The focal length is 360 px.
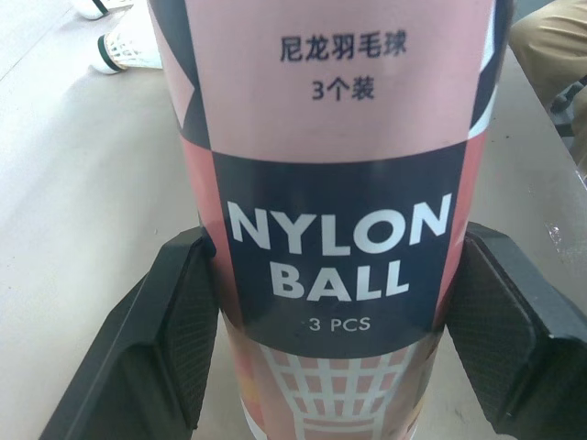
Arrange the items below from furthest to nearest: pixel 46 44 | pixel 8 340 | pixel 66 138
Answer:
1. pixel 46 44
2. pixel 66 138
3. pixel 8 340

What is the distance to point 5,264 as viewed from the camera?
0.17 meters

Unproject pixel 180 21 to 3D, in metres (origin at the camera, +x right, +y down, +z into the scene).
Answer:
(-0.017, -0.030, 0.053)

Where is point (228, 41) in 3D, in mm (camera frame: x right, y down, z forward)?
(-9, -25, 51)

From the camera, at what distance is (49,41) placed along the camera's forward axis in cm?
33.4

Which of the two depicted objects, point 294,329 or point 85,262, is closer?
point 294,329

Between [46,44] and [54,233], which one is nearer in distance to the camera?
[54,233]

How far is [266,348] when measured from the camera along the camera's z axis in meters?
0.07

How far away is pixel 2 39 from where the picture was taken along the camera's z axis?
1.126ft

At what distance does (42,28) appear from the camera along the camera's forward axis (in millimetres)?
356

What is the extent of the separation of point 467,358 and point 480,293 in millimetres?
16

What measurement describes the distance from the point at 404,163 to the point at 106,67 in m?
0.30

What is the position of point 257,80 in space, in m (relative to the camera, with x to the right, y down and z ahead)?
(-0.005, -0.020, 0.052)

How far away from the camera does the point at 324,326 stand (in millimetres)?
67

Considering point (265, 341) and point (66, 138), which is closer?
point (265, 341)

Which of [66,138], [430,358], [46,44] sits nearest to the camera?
[430,358]

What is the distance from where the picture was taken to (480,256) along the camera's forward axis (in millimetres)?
68

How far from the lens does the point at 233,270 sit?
6.8 centimetres

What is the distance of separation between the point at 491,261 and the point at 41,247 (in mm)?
197

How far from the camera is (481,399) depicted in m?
0.07

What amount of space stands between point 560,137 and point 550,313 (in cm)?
19.2

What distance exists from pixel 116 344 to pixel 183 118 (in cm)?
3.9
